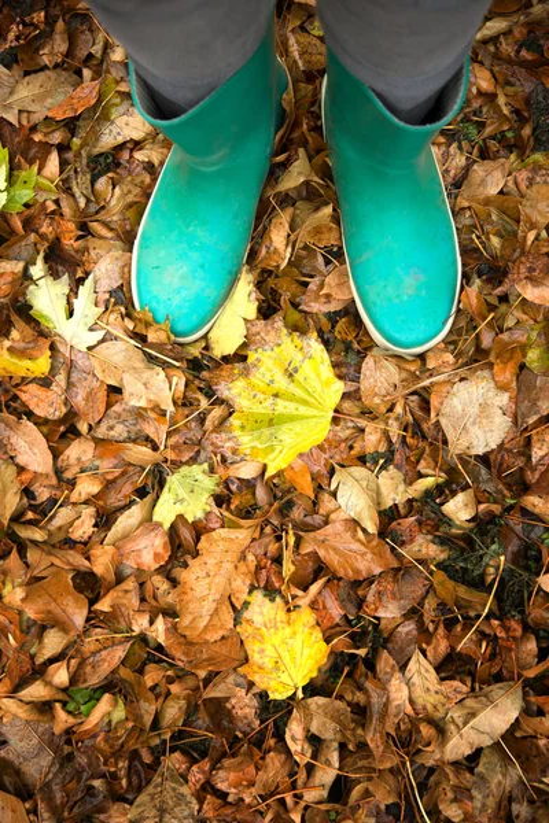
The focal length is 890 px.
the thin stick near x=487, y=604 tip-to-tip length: 9.5 centimetres
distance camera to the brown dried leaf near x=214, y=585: 80.0 centimetres
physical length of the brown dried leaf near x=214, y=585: 10.6 centimetres
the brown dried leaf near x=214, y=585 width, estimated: 5.9 centimetres
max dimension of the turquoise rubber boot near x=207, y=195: 29.5 centimetres
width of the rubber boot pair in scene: 28.3 centimetres
